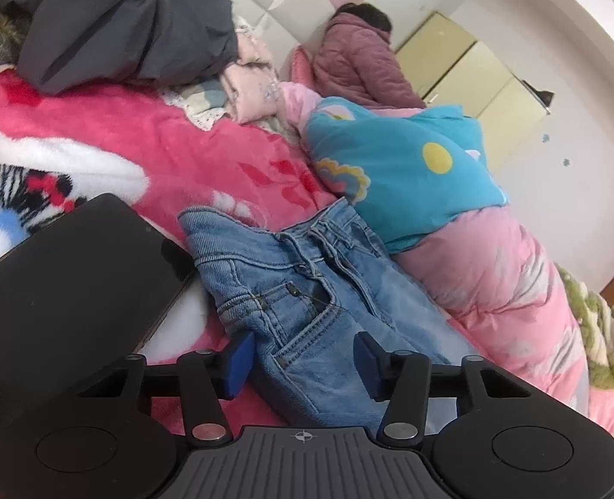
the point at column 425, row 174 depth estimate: 47 cm.
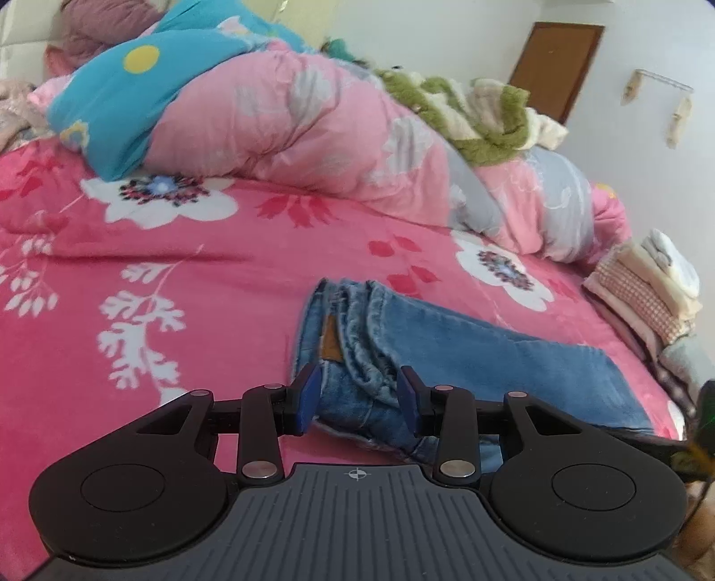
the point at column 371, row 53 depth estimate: 205 cm.
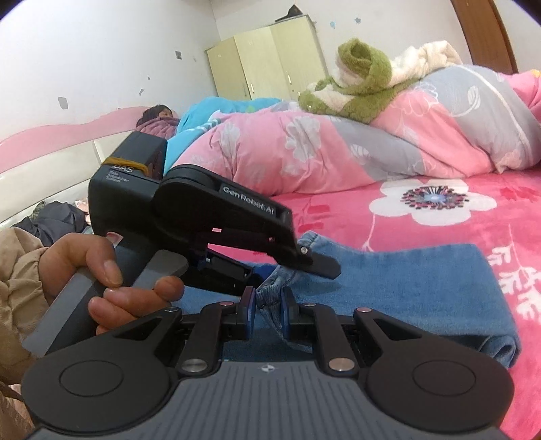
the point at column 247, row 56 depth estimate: 189 cm.
